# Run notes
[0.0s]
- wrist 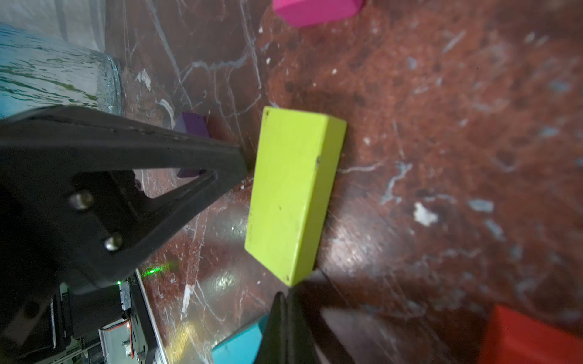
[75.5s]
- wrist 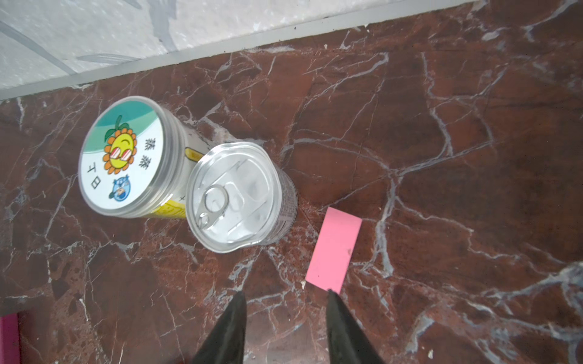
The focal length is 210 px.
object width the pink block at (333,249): 0.03 metres
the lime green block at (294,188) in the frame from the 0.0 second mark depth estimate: 0.07 metres
